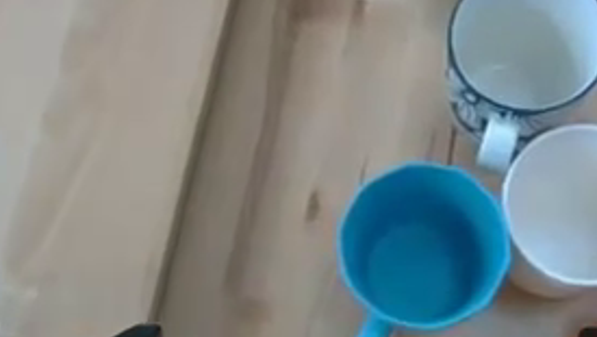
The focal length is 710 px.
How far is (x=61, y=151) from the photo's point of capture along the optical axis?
1.489 ft

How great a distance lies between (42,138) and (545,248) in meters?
0.315

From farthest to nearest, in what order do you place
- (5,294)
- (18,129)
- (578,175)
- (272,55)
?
(272,55) > (18,129) > (5,294) > (578,175)

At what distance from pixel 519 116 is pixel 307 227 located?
0.163 metres

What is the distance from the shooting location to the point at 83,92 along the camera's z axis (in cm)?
46.3

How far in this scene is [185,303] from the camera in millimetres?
462

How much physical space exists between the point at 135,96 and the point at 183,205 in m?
0.077

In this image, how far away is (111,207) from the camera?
1.440ft

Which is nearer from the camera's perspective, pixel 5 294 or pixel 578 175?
pixel 578 175

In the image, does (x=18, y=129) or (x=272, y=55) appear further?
(x=272, y=55)

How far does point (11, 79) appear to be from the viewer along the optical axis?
47.2 cm

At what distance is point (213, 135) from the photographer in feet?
1.617

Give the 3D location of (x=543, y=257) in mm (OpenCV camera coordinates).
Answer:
(126, 46, 358)

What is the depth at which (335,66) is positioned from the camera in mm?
497

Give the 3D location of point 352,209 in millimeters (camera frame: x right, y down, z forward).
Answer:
(28, 22, 370)

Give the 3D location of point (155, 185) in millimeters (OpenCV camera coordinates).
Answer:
(-89, 11, 440)

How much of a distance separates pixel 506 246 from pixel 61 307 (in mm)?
264

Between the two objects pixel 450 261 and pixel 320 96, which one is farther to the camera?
pixel 320 96

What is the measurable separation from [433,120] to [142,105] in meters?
0.192

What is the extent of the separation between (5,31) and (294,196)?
22.3 cm

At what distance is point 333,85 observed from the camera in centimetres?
49.3

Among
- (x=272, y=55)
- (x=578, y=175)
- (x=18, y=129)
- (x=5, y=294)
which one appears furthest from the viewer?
(x=272, y=55)

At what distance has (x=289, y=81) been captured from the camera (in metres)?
0.498
